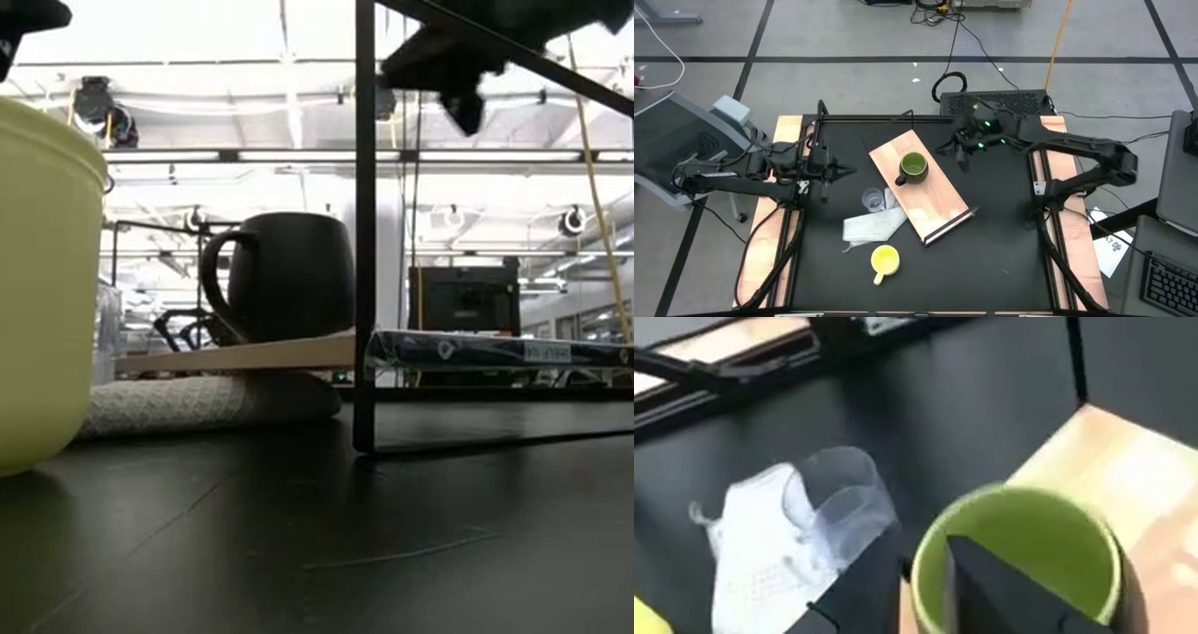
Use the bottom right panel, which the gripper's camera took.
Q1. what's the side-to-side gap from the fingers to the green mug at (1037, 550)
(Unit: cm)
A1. 7.1 cm to the right

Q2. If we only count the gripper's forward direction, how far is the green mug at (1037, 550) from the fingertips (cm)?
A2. Roughly 13.7 cm

